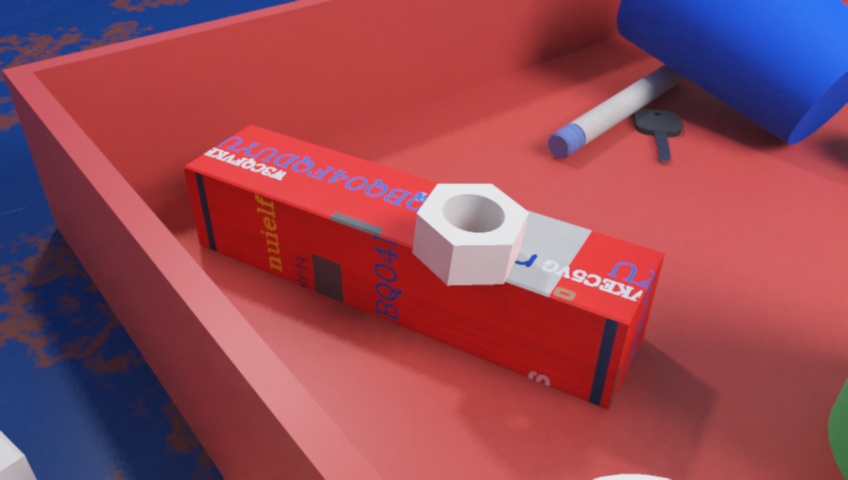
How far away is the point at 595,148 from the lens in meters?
0.395

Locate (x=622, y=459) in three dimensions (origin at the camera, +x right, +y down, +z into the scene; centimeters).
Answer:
(6.3, 6.9, 23.7)

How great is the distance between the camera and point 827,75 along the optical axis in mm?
353

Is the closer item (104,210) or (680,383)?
(104,210)

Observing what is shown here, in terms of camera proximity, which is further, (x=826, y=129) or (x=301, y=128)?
(x=826, y=129)

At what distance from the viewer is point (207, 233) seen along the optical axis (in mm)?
315

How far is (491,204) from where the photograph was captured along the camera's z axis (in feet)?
0.821

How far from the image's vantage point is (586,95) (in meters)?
0.445

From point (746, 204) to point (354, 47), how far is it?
0.677 feet

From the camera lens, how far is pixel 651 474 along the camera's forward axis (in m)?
0.233

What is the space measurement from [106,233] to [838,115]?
392mm

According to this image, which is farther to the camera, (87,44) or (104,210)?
(87,44)

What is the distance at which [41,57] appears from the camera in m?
0.490

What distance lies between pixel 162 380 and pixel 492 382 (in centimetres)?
11.4

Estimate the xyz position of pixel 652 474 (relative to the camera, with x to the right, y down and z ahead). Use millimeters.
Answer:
(71, 73, 233)

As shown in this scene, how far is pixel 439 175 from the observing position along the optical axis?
0.372 metres

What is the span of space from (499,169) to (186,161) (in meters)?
0.152
